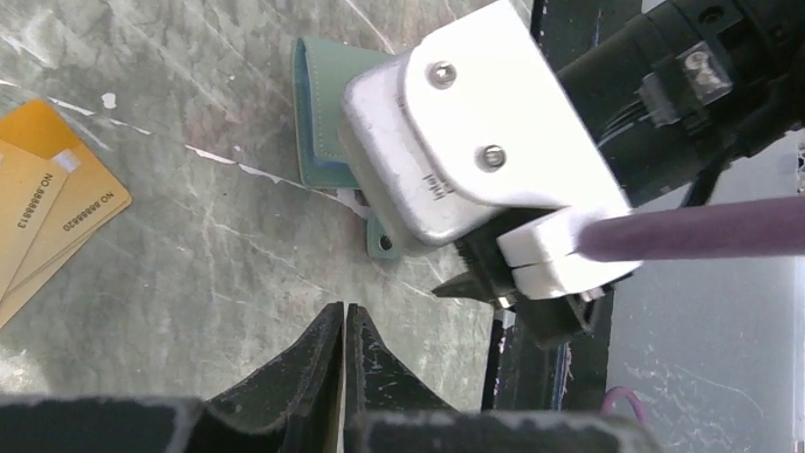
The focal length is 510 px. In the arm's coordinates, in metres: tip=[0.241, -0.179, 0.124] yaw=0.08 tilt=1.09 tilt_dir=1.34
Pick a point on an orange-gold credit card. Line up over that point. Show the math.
Orange-gold credit card: at (93, 199)
Spot straight below the gripper: (233, 314)
Error right in the image: about -0.066 m
Error up in the image: about 0.049 m
Image right, in the arm's axes = (cos(yaw), sin(yaw)) = (cos(0.08), sin(0.08)) = (0.997, 0.080)
Image up, in the arm's axes = (-sin(yaw), cos(yaw)) = (-0.080, 0.997)
Move = error right * image right + error up * image up = -0.066 * (0.997, 0.080) + 0.049 * (-0.080, 0.997) = (-0.070, 0.044) m
New position = tip + move = (0.241, -0.179) + (-0.070, 0.044) = (0.171, -0.135) m
Length of the move = sqrt((-0.070)^2 + 0.044^2) = 0.083 m
Lined up before the move (within 0.02 m)? 0.083 >= 0.02, so no
